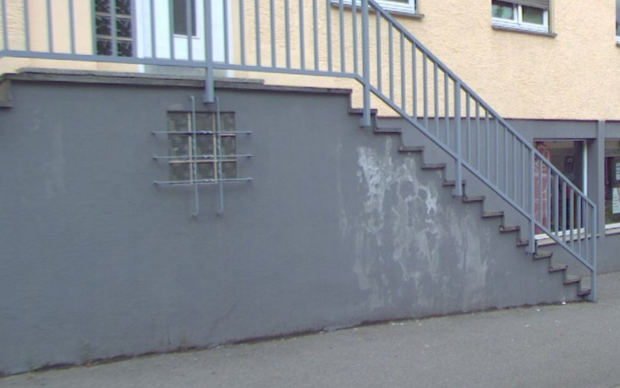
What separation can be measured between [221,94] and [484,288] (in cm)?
353

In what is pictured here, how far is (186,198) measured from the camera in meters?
5.69

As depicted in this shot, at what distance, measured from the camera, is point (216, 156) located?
5797 millimetres

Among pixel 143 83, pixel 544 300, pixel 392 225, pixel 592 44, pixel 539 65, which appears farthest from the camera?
pixel 592 44

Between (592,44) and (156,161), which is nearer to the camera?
(156,161)

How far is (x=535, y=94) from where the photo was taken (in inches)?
377

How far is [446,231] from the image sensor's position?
7.11 meters

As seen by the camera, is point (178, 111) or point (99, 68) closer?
point (178, 111)

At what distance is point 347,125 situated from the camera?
6474 millimetres

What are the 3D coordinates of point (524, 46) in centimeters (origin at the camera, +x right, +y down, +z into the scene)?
(301, -200, 941)

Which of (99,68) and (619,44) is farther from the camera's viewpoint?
(619,44)

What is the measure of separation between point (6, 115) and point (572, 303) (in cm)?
607

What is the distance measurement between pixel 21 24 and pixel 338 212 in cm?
305

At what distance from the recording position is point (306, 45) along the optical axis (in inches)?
300

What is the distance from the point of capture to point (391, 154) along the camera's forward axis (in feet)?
21.9

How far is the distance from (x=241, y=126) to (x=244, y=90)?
11.8 inches

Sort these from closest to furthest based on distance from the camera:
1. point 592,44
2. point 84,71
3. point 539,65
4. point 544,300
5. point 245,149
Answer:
point 245,149, point 84,71, point 544,300, point 539,65, point 592,44

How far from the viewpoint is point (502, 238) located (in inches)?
297

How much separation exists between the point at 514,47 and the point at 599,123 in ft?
7.35

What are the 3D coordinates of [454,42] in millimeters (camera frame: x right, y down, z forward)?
(1863, -1881, 8768)

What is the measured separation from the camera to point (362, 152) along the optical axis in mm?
6519

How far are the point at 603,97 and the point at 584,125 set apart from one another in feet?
2.07

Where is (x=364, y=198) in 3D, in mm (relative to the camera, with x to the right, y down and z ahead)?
(520, 47, 6577)
